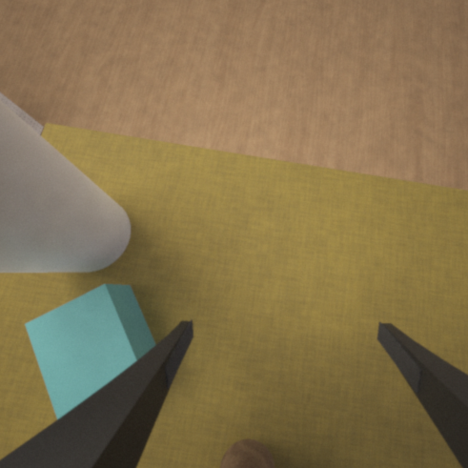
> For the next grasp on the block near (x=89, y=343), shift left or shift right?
My answer: left.
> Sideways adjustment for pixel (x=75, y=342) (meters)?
0.093m left, more or less.
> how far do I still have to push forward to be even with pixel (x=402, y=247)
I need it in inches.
2.5in.
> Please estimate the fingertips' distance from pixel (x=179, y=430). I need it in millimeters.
roughly 88mm
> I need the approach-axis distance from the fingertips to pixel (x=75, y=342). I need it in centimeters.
Approx. 1.2cm.
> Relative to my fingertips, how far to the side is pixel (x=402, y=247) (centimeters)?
Approximately 7.8cm right.
